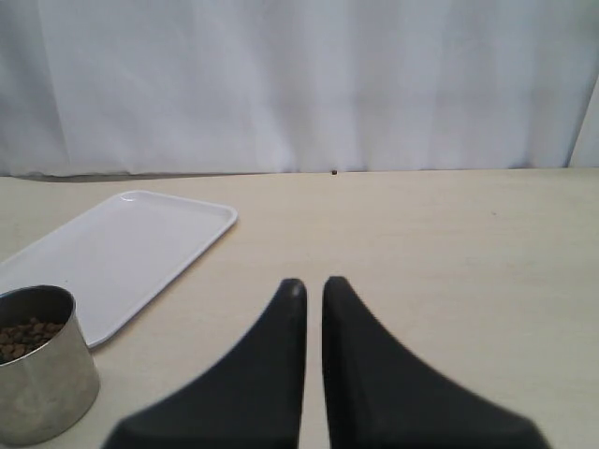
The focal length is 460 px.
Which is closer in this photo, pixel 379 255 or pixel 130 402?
pixel 130 402

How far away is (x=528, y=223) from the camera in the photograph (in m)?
0.556

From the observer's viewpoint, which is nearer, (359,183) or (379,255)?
(379,255)

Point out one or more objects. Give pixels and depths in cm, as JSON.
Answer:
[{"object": "tray", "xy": [113, 253], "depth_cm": 53.4}]

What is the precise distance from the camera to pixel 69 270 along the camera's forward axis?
50.7cm

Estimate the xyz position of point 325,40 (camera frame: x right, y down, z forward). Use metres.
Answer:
(0.035, -0.219, 0.608)

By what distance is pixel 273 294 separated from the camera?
0.457 metres

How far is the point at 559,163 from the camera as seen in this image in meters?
0.682

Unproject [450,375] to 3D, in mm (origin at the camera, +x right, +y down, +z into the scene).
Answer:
(117, 130, 359)

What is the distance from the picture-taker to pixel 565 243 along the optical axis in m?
0.513

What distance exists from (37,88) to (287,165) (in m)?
0.373

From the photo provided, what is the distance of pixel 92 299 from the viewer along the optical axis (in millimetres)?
460

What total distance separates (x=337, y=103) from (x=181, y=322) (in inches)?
14.79

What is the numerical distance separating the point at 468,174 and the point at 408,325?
34.9 cm

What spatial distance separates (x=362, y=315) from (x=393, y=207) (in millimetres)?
525

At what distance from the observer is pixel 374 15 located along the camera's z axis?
58.9 cm

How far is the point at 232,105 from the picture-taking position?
664 millimetres

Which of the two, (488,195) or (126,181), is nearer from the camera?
(488,195)
